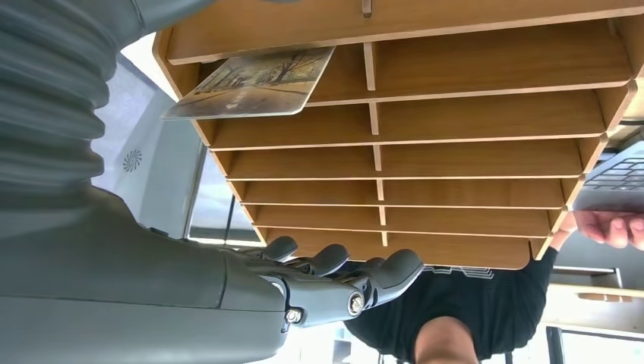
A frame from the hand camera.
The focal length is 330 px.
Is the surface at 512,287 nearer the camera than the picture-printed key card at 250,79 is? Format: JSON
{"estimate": false}
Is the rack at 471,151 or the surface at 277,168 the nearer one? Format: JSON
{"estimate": "rack at 471,151"}
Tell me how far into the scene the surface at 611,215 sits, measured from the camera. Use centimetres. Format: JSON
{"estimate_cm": 47.1}
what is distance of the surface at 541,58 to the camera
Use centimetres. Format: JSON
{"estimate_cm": 13.2}
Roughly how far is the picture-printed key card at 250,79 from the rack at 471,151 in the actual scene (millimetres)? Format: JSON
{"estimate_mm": 119}
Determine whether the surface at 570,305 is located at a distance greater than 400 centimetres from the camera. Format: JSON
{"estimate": false}
